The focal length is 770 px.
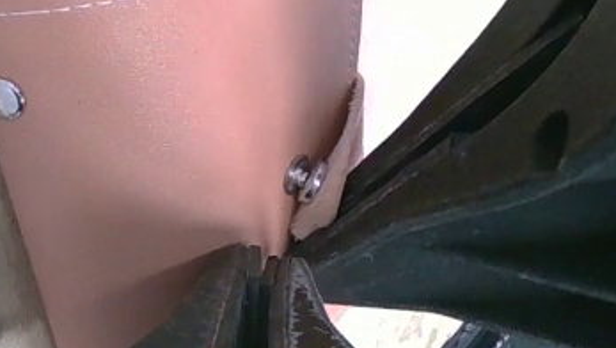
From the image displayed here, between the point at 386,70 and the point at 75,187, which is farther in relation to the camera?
the point at 386,70

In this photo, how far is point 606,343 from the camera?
139mm

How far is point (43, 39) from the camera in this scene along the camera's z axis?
10.9 cm

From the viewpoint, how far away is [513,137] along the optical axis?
0.105 metres

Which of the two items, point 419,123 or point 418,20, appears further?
point 418,20

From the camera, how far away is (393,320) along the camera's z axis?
0.903 ft

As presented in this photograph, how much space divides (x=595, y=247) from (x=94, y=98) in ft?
0.271

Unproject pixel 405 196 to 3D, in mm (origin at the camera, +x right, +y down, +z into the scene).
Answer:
(16, 4, 128)

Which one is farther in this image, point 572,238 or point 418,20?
point 418,20

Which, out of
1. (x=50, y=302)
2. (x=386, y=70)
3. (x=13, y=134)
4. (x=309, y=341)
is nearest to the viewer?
(x=309, y=341)

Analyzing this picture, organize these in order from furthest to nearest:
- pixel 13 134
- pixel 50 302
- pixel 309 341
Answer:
1. pixel 50 302
2. pixel 13 134
3. pixel 309 341

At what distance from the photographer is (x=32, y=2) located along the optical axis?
10.6cm

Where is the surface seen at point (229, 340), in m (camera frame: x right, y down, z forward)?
(-0.010, 0.021, 0.098)

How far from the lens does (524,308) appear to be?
5.75 inches

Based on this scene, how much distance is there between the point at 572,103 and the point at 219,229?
71mm

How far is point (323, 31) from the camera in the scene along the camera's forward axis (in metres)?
0.148

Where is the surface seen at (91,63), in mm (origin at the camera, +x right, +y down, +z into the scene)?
(-32, -16, 113)

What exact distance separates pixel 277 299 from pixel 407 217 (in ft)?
0.087

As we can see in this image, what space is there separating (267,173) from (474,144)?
0.147 feet

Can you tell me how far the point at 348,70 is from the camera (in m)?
0.159

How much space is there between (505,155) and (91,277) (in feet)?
0.240

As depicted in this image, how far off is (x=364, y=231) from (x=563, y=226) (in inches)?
1.34

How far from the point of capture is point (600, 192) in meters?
0.114
